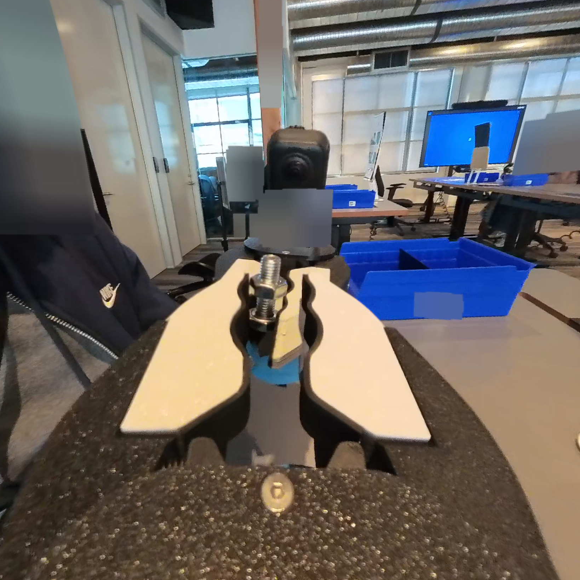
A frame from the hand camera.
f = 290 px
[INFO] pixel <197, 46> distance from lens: 141.9 in
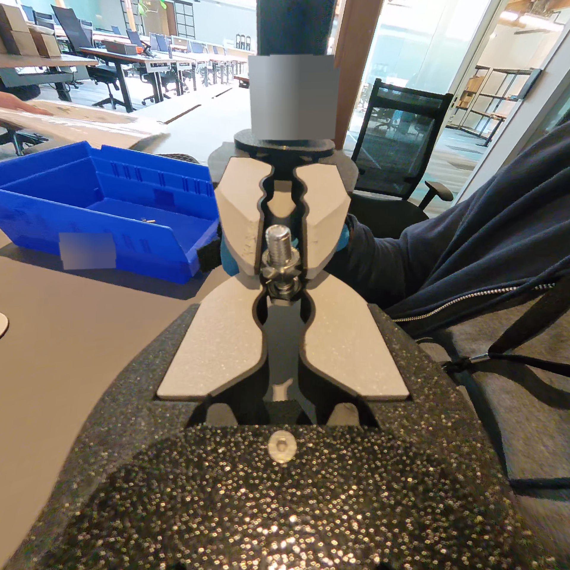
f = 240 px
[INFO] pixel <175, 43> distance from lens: 190.9 in
